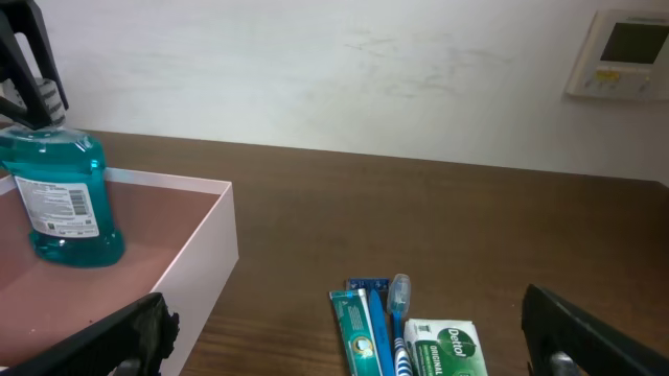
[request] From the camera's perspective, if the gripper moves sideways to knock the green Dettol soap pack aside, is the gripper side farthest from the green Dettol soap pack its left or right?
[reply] Left
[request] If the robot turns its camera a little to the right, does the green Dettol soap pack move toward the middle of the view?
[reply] Yes
